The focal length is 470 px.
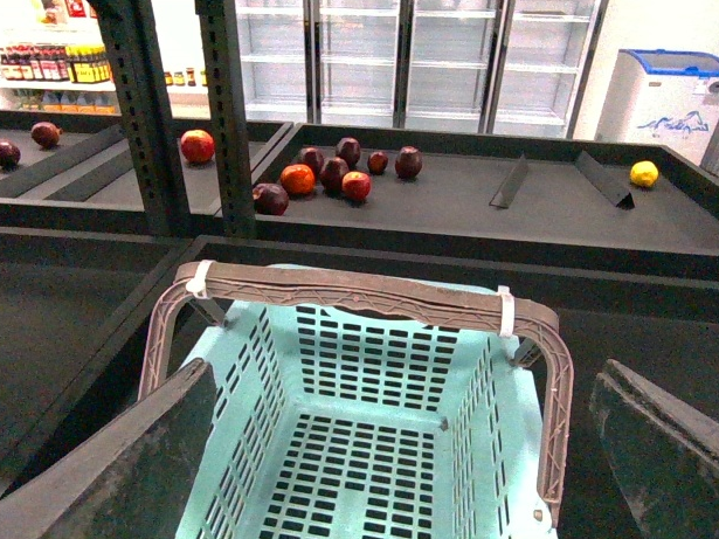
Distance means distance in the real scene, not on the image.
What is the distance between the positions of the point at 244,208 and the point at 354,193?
0.41 metres

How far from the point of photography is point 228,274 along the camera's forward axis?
0.33m

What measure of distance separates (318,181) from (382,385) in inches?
34.43

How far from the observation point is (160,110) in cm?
80.2

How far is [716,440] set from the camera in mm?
72

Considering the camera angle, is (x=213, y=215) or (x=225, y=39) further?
(x=213, y=215)

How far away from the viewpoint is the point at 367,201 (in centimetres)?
123.6

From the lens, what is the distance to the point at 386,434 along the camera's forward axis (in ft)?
1.88

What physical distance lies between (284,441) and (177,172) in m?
0.56

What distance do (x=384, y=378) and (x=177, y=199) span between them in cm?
56.3

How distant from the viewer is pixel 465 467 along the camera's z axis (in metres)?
0.47

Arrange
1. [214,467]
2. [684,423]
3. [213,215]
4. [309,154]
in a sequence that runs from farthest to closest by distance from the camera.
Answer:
[309,154], [213,215], [214,467], [684,423]

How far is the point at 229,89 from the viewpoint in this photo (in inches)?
28.52

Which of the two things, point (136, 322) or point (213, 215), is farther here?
point (213, 215)

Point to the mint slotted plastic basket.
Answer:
(371, 360)

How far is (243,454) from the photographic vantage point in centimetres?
46.7

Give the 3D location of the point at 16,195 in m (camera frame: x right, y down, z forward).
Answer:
(-0.915, -0.197, 1.235)

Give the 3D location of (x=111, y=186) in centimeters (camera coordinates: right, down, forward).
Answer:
(-70.0, -23.4, 131.0)
